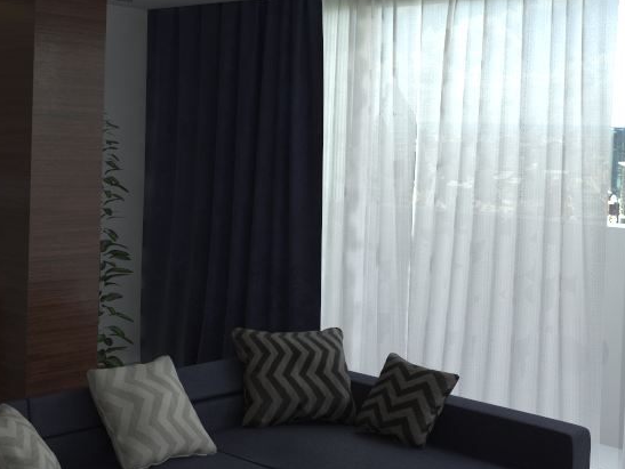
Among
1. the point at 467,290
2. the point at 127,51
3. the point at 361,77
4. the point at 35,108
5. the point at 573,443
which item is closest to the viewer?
the point at 573,443

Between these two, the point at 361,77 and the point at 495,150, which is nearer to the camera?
the point at 495,150

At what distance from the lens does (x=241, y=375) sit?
499 centimetres

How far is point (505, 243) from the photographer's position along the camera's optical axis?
527cm

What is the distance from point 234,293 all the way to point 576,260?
7.37 ft

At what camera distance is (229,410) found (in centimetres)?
486

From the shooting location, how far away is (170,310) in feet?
22.4

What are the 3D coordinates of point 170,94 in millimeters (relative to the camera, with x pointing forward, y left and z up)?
(6753, 960, 952)

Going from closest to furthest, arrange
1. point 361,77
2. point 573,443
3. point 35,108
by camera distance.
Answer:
point 573,443, point 35,108, point 361,77

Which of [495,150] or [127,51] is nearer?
[495,150]

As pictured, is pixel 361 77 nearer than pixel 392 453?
No

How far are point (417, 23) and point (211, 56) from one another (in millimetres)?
1543

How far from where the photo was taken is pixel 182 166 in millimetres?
6666

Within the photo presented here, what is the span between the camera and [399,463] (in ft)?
14.3

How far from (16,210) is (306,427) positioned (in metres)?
1.85

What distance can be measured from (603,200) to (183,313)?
9.89 feet

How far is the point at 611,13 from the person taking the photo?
190 inches

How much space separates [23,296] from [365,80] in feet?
7.43

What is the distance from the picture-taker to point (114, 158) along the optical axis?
6129mm

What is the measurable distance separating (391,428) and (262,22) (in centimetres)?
276

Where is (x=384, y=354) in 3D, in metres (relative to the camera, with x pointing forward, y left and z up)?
(5.76, -0.40, -0.67)

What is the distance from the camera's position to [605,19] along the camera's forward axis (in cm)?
483

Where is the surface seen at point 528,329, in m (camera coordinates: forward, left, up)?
(5.20, -1.08, -0.47)
